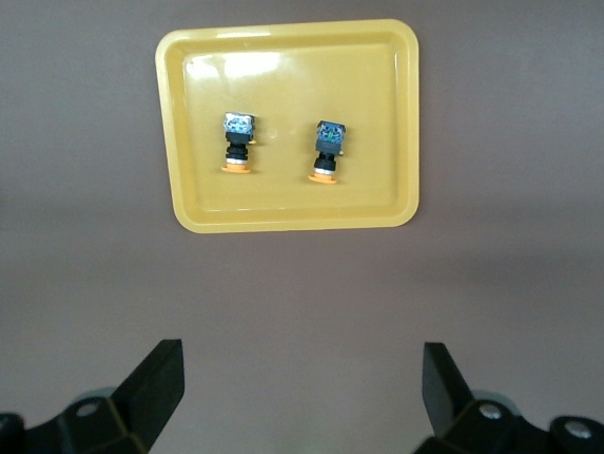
Q: How far is the yellow tray at 290,95 from my fingertips? No need to be exact. Say it as you would aloud.
A: forty-four centimetres
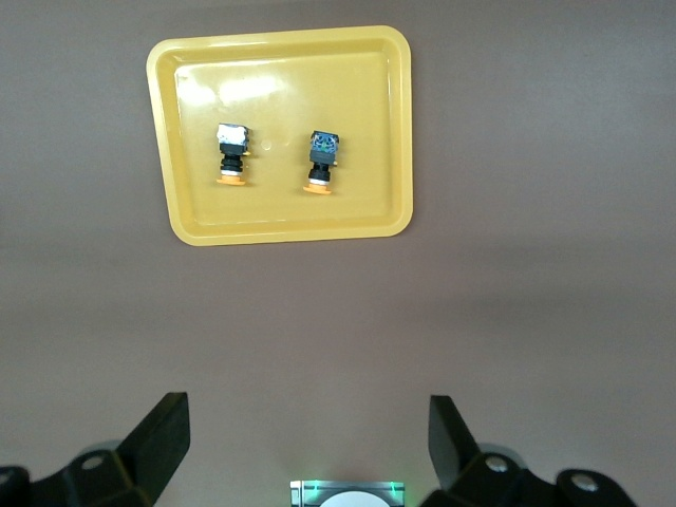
Q: How far is the yellow tray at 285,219 from my fingertips? No need to be exact. Say it as you would aloud.
A: forty-five centimetres
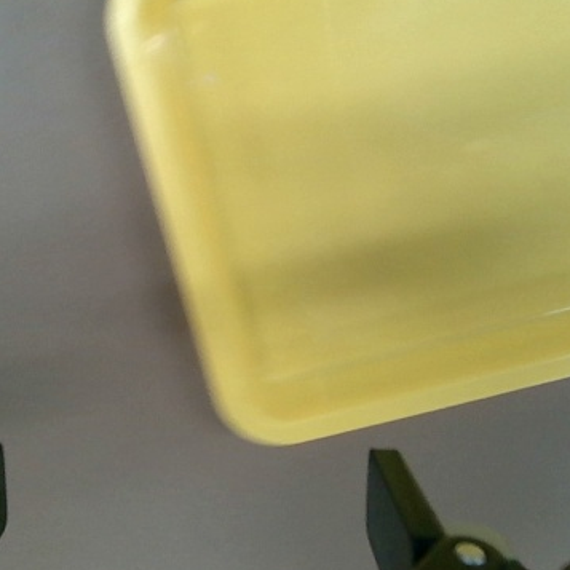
Q: How far is the yellow tray at 438,139 from my fingertips? No need to be exact. Say it as you would aloud.
A: twenty-three centimetres
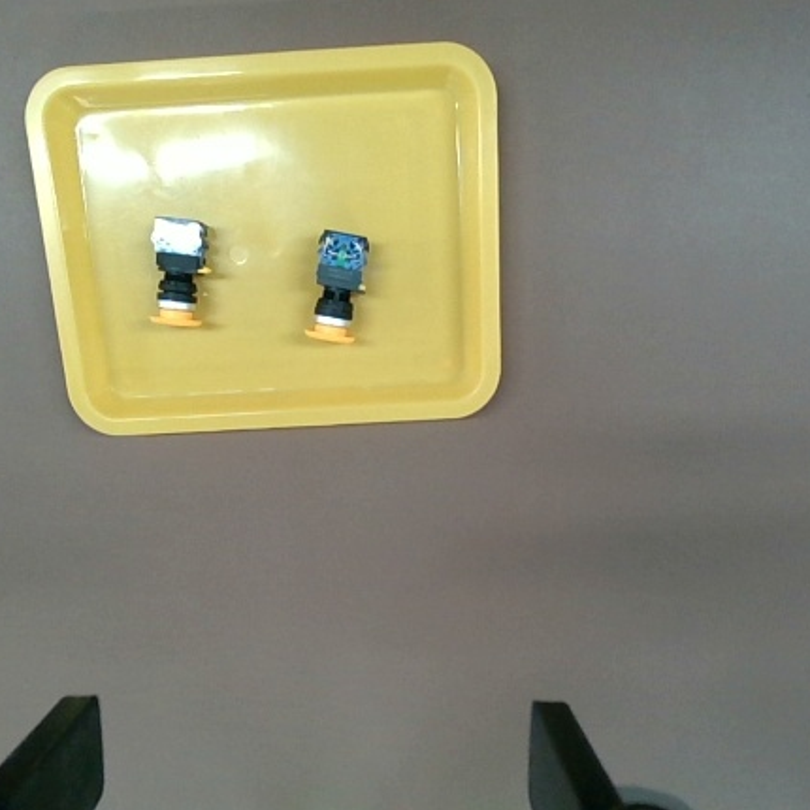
Q: How far is the yellow tray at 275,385 from my fingertips? No need to be exact. Say it as you would aloud.
A: forty-five centimetres
